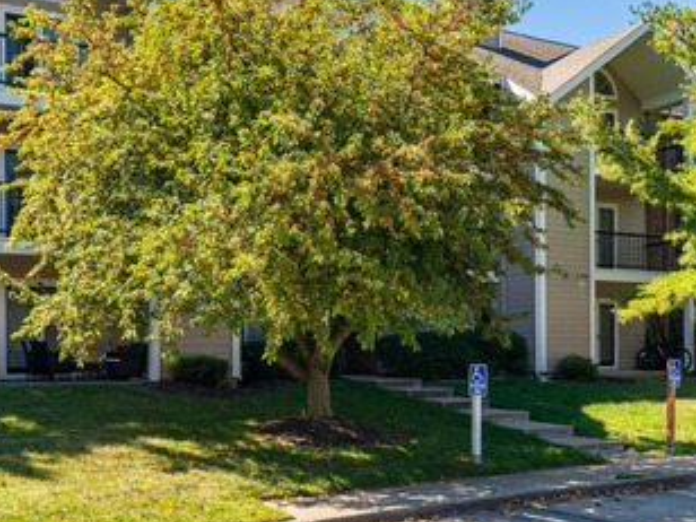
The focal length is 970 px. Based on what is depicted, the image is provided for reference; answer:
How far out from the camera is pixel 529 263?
13330 millimetres

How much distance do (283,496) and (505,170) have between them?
187 inches

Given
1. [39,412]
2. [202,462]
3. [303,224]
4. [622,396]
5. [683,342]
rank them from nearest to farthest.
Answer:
[303,224] → [202,462] → [39,412] → [622,396] → [683,342]

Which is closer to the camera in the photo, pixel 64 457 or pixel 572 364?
pixel 64 457

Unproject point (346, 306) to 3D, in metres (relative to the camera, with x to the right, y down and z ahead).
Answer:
(-0.01, 0.51, 11.11)

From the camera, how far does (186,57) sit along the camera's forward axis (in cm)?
1176

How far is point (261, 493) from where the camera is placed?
36.3 ft

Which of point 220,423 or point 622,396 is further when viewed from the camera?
point 622,396

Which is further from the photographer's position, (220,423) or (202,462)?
(220,423)

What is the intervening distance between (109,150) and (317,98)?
270 cm

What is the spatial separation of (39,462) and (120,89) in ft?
15.0

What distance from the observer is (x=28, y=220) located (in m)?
13.0

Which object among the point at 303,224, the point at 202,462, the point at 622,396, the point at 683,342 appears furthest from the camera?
the point at 683,342

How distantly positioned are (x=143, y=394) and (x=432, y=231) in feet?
25.1

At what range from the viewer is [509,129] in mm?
11903

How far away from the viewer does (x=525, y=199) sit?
12382 millimetres

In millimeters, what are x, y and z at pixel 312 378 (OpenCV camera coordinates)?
(-515, 1725, 14442)

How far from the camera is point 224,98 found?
1167cm

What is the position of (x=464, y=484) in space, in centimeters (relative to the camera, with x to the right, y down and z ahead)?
(144, 275, 1209)

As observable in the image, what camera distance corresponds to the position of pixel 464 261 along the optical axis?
12602 mm

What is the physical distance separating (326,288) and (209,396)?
22.5 ft

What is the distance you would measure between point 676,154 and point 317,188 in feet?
61.6

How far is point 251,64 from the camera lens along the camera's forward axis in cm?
1156
